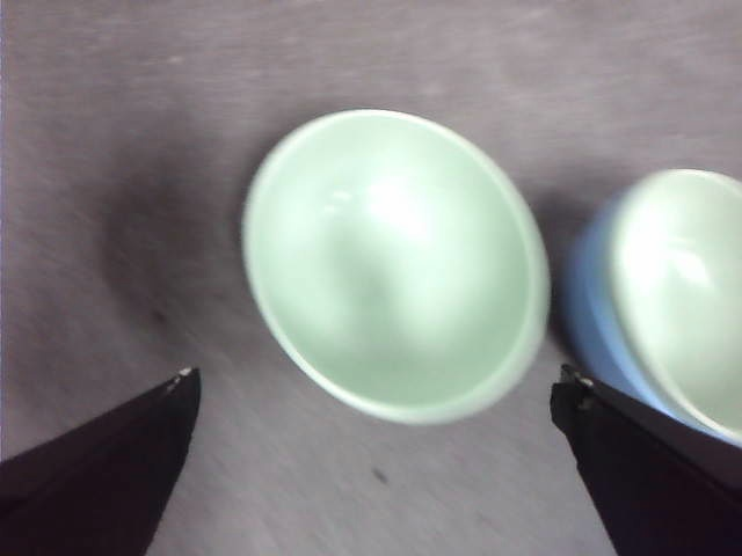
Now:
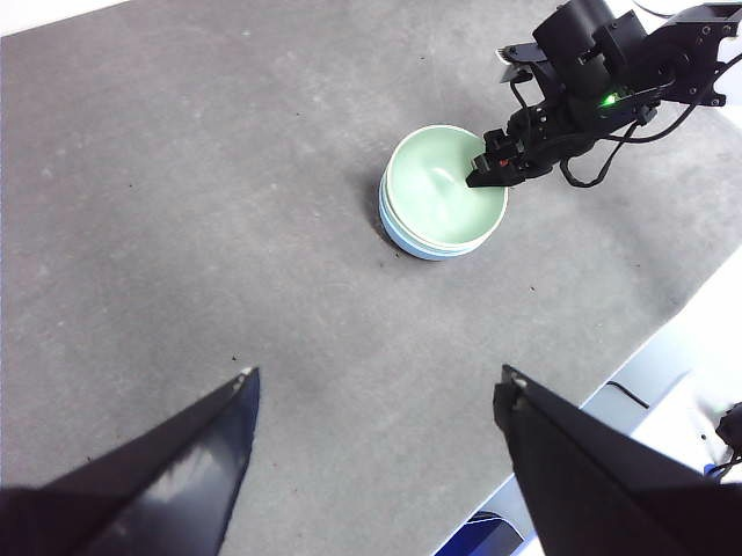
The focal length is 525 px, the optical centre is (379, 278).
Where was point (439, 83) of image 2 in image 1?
out of view
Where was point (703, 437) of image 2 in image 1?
out of view
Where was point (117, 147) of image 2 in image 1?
out of view
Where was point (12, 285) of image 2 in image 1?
out of view
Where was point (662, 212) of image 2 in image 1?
out of view
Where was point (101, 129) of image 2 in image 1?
out of view
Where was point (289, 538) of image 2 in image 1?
out of view
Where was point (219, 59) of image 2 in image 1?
out of view
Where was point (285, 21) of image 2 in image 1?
out of view
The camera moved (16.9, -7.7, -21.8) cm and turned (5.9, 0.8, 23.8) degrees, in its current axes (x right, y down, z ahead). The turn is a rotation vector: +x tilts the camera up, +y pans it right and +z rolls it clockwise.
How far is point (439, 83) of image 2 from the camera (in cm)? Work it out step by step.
Match in image 1: out of view, so can't triangulate
Estimated depth: about 79.3 cm
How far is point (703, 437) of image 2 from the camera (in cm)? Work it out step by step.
Match in image 1: out of view, so can't triangulate
Estimated depth: about 57.2 cm
